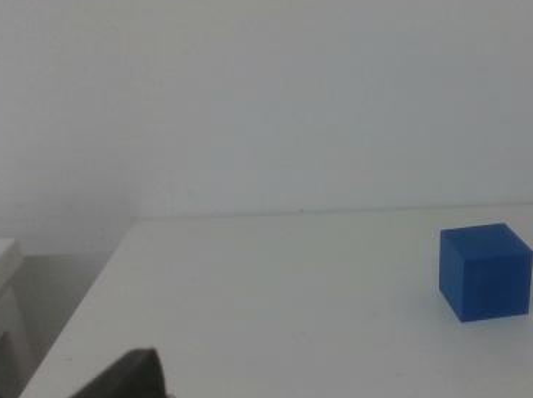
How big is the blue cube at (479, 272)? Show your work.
Physical size ~ 6.6 cm
Opposite edges: (440, 277), (530, 267)
Size in the image = sqrt((530 - 440)**2 + (277 - 267)**2) = 91 px
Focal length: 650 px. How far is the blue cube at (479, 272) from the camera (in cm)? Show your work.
Depth = focal length * physical size / size in the image = 650 * 6.6 / 91 = 47.1 cm
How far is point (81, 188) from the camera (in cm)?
63.7
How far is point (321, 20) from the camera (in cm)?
57.3
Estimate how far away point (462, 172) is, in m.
0.636
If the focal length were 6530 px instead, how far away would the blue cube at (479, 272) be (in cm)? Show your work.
Depth = focal length * physical size / size in the image = 6530 * 6.6 / 91 = 473.6 cm
